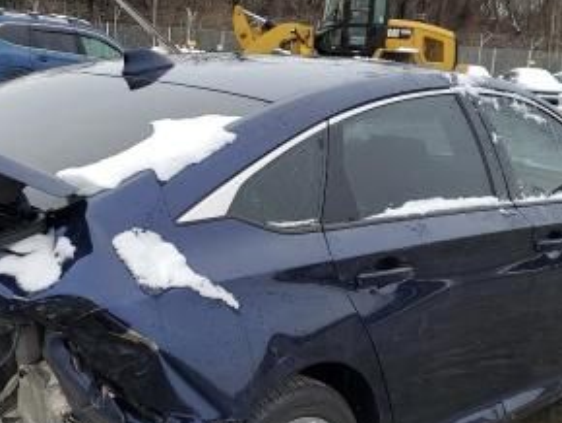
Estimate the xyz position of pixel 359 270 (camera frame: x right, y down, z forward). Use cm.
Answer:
(23, 18, 275)

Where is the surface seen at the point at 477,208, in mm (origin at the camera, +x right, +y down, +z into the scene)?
(699, -6, 3349)

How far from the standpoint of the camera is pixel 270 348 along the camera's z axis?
2.40 metres

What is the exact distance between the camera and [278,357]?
242cm

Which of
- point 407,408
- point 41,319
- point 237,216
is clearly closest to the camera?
point 41,319

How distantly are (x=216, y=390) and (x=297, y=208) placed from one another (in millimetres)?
666

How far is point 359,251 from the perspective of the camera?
2.77m

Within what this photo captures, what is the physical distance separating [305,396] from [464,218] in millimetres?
1024

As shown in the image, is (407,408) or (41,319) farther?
(407,408)

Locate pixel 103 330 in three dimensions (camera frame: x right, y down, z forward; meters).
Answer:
(-0.42, 0.28, 2.13)

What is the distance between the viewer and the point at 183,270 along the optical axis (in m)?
2.27

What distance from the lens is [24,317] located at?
2.15m

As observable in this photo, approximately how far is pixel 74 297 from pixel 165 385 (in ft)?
0.99

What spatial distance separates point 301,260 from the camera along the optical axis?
2.59m

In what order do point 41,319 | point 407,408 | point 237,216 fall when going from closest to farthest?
point 41,319 < point 237,216 < point 407,408

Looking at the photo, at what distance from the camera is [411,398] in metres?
2.99

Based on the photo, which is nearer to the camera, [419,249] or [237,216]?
[237,216]

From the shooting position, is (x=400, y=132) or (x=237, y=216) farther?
(x=400, y=132)

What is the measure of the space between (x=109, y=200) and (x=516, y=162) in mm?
1942

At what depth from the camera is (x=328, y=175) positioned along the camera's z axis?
9.32 feet

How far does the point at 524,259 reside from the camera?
348 cm

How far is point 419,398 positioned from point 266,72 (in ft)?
4.03

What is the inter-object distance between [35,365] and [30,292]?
0.24 meters
